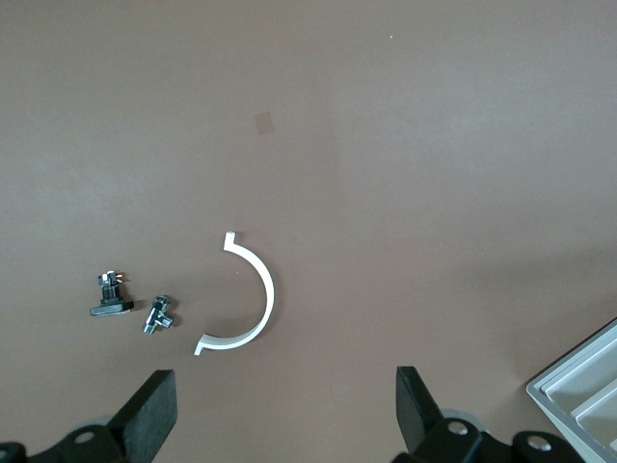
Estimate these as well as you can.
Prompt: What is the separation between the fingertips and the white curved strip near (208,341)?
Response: 17.3 in from the fingertips.

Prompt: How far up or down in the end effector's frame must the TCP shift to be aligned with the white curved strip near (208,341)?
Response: Go 5.3 in down.

